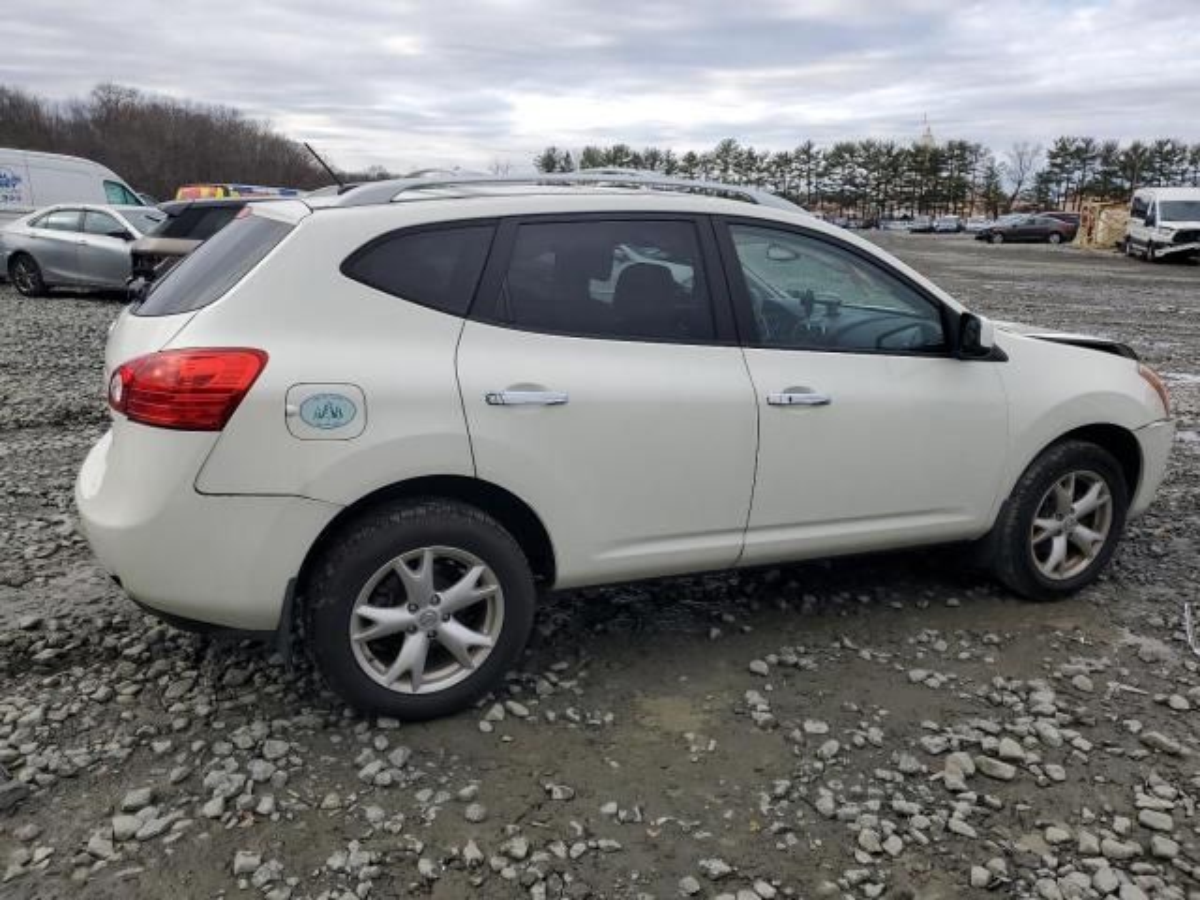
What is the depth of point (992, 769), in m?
3.148
